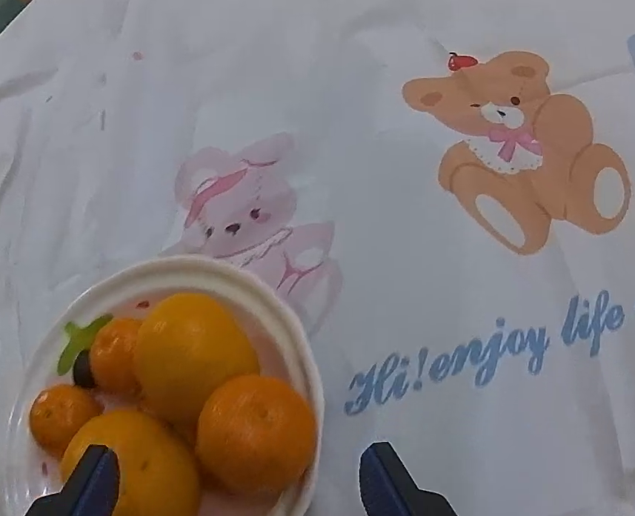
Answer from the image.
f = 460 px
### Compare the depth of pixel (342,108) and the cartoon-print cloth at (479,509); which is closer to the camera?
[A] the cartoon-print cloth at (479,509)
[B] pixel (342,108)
[A]

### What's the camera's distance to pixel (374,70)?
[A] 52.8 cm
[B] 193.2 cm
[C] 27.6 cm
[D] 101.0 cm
[C]

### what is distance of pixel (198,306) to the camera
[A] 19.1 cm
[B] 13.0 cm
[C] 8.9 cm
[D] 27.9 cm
[A]

